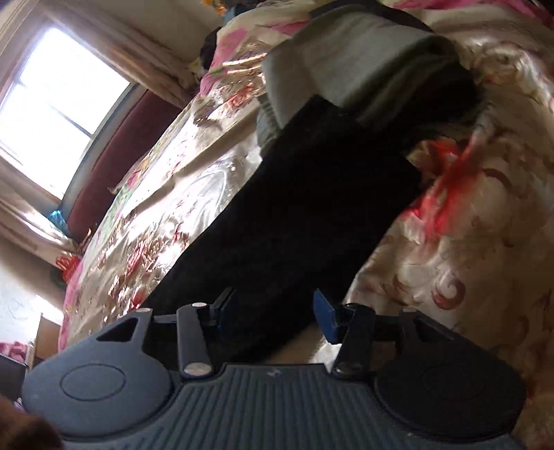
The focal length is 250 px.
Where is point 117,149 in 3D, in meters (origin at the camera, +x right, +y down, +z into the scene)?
(-1.393, -0.749, 1.931)

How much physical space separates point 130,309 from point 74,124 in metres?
2.496

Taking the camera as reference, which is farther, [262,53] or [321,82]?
[262,53]

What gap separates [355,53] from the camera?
0.660 ft

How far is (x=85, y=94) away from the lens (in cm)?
174.0

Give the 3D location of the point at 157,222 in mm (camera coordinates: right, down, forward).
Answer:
(-254, -22, 531)

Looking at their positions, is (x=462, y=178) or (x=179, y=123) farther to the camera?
(x=179, y=123)

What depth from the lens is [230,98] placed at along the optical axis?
2.069 ft

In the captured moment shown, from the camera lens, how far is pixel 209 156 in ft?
1.685

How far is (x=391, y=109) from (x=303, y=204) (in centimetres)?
11.0

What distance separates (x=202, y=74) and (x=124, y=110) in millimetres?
826

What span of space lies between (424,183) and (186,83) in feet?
7.550

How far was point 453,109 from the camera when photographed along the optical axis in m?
0.161

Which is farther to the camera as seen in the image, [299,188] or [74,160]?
[74,160]

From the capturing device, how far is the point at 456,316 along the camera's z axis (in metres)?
0.110

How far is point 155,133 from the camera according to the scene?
198.7 cm

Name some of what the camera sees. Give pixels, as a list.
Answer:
- pants (294,214)

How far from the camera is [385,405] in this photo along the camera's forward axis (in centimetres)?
4.2
